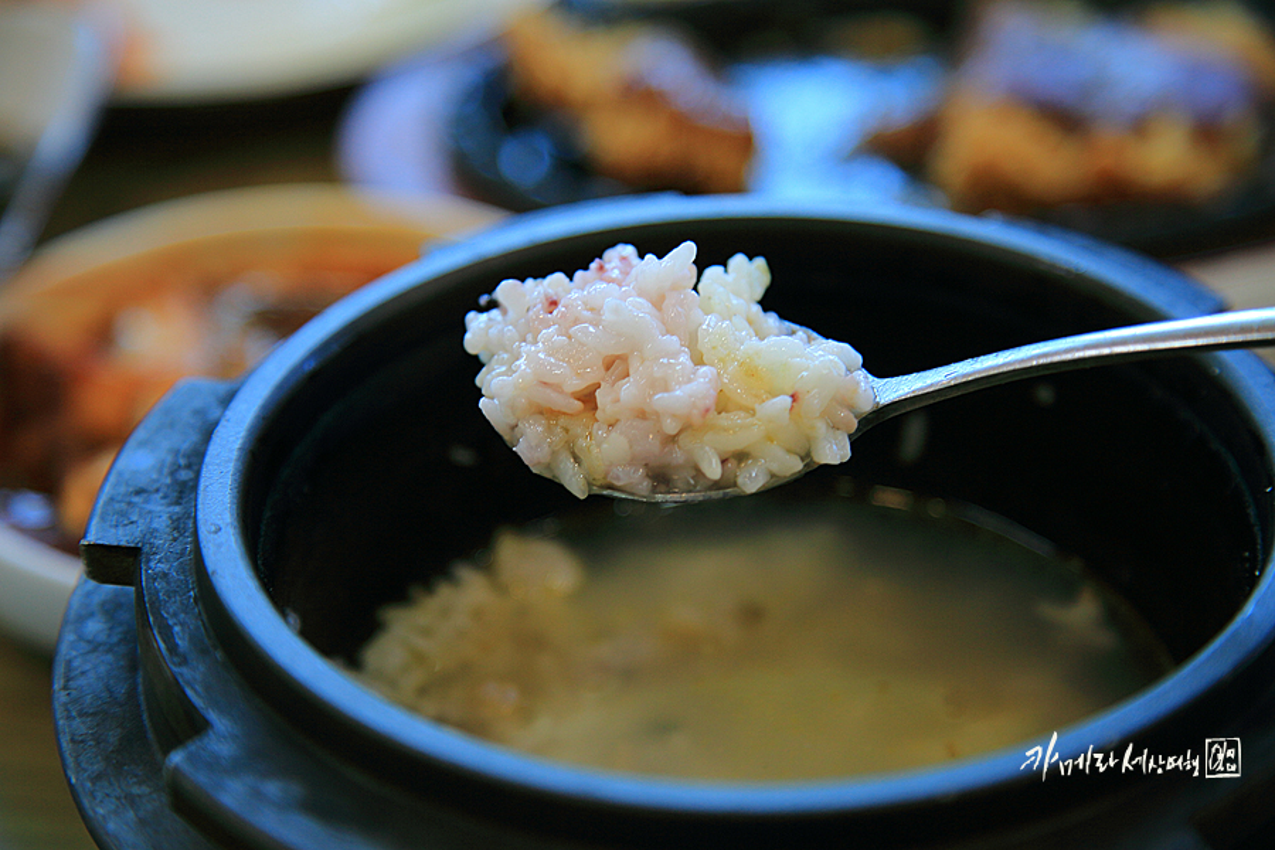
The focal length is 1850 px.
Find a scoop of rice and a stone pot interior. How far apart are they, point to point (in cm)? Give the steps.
Scoop of rice: pixel (660, 376), depth ≈ 24.2 cm
Stone pot interior: pixel (860, 285), depth ≈ 28.1 cm
Offset across the image ≈ 3.4 cm
Depth offset = 28.1 − 24.2 = 3.9 cm
Total distance = √(offset across the image² + depth offset²) = √(3.4² + 3.9²) = 5.2 cm
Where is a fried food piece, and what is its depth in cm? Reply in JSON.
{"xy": [635, 101], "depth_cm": 44.5}
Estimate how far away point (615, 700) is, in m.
0.27
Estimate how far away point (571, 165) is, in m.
0.46
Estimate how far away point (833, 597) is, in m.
0.29
